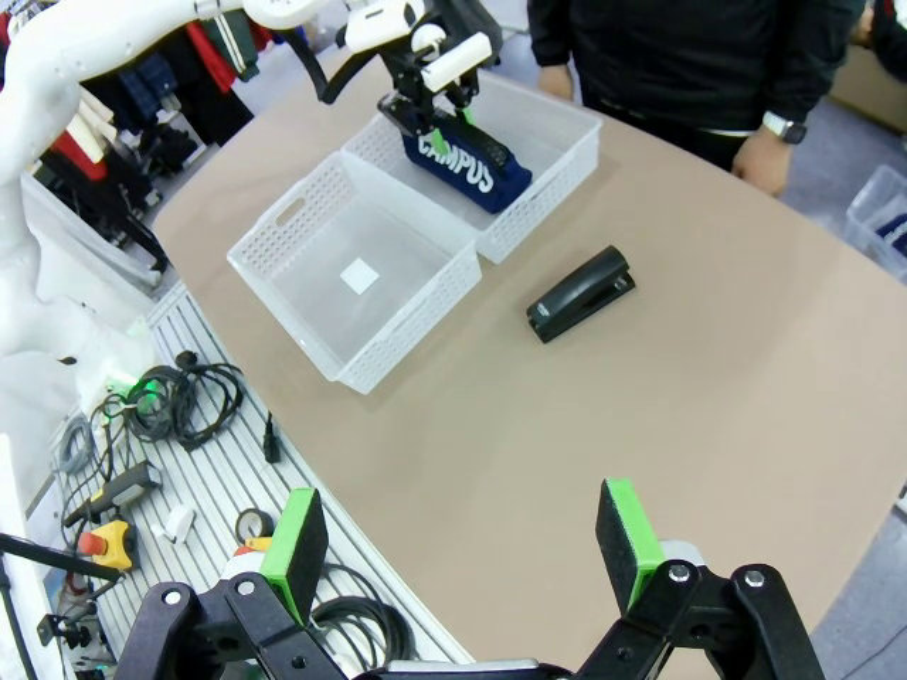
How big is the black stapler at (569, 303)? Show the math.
True span ≈ 11.6 cm
Endpoints: (533, 329), (626, 263)
Span in pixels = √((626 − 533)² + (329 − 263)²) = 114 px
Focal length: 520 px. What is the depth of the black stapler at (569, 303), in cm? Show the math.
Distance = focal length × true span / span in pixels = 520 × 11.6 / 114 = 52.9 cm
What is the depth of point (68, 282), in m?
1.535
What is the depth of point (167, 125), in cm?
272.9
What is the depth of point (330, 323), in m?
0.629
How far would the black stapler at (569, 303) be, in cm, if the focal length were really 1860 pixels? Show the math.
Distance = focal length × true span / span in pixels = 1860 × 11.6 / 114 = 189.3 cm
